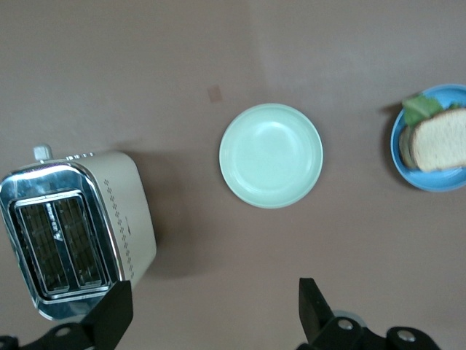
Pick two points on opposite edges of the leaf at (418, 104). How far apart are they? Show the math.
Actual span ≈ 4.3 cm
Edge pixels: (415, 97), (425, 118)
Span in the image = √((425 - 415)² + (118 - 97)²) = 23 px
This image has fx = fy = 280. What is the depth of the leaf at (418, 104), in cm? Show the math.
Depth = focal length × actual span / span in the image = 280 × 4.3 / 23 = 52.3 cm
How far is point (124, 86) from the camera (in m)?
0.554
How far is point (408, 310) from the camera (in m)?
0.618
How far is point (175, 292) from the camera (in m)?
0.626
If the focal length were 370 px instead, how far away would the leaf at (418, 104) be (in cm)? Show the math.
Depth = focal length × actual span / span in the image = 370 × 4.3 / 23 = 69.2 cm
